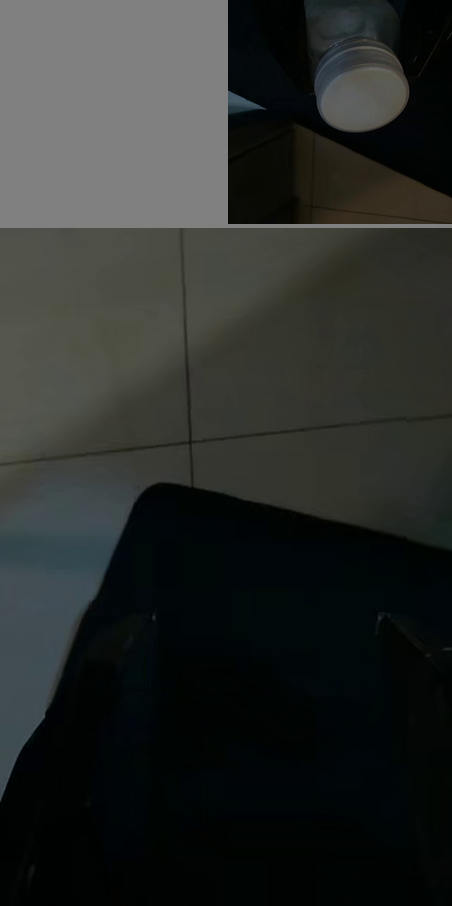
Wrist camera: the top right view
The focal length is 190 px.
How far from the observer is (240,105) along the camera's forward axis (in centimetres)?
70.2

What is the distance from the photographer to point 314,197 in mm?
771

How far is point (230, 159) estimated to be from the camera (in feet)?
1.153

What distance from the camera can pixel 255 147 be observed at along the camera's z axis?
436 mm

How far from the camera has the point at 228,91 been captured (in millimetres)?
695

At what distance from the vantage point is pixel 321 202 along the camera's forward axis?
77.1 cm

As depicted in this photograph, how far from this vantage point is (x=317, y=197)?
770 mm
